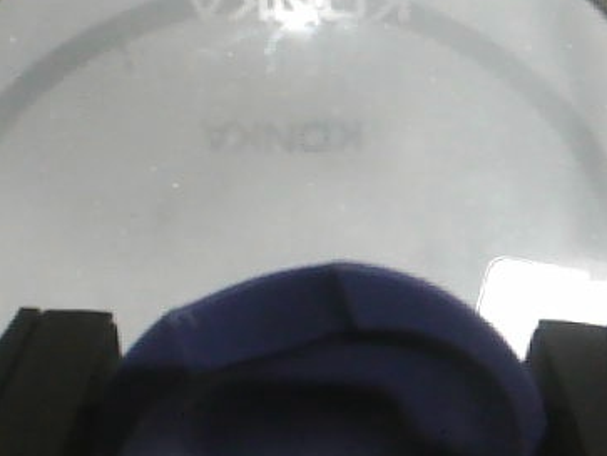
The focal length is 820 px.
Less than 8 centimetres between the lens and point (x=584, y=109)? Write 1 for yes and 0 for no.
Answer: 0
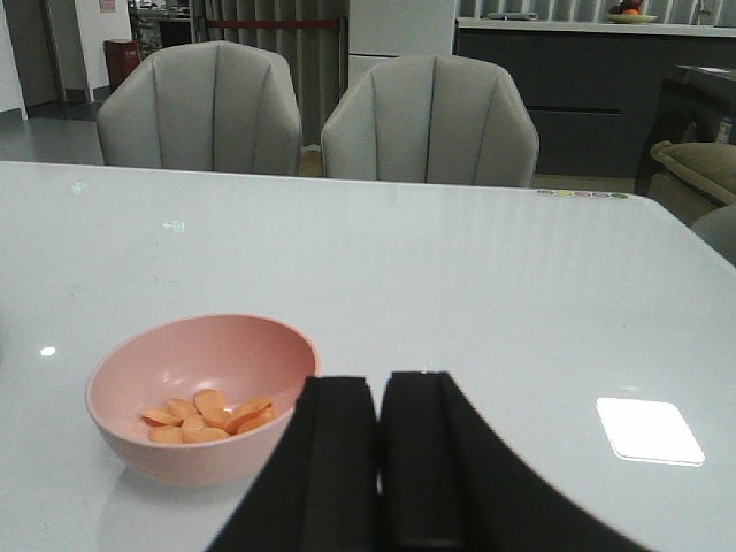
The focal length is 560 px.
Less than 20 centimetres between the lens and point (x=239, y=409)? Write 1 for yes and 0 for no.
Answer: 0
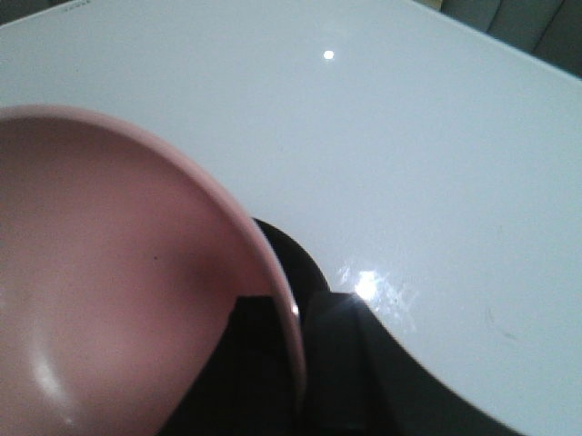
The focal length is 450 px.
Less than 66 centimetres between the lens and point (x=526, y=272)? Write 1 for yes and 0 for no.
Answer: 1
